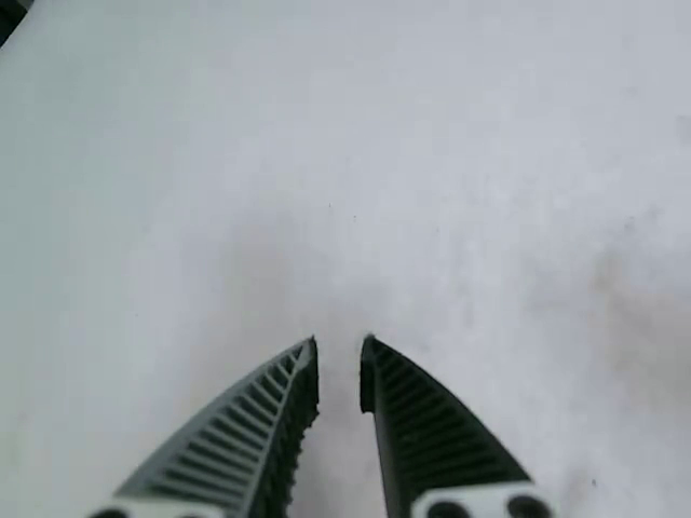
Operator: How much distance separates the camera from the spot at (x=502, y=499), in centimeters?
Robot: About 7.4 centimeters.
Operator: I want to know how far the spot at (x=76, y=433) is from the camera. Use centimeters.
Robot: About 19.0 centimeters.
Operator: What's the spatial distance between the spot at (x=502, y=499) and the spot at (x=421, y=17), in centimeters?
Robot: About 22.2 centimeters.
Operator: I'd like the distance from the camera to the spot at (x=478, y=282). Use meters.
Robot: About 0.165 meters.
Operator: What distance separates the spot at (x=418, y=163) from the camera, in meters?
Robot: About 0.196 meters.
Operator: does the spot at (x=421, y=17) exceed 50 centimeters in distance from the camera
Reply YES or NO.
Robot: NO.
